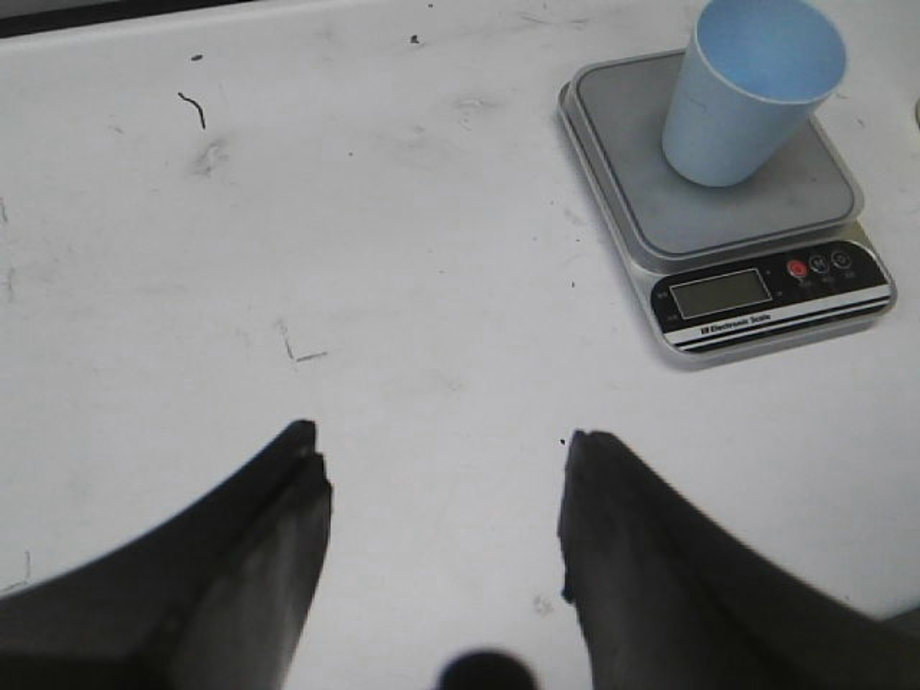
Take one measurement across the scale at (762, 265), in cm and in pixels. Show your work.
Real span ≈ 14.8 cm
Opposite edges: (615, 244), (835, 150)
Span in pixels = √((835 − 615)² + (244 − 150)²) = 239 px
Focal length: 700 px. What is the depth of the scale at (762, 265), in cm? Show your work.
Distance = focal length × real span ÷ span in pixels = 700 × 14.8 ÷ 239 = 43.3 cm
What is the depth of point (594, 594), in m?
0.105
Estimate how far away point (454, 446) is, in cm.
36.9
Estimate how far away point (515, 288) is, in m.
0.414
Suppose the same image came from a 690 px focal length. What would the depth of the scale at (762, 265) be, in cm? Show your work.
Distance = focal length × real span ÷ span in pixels = 690 × 14.8 ÷ 239 = 42.7 cm
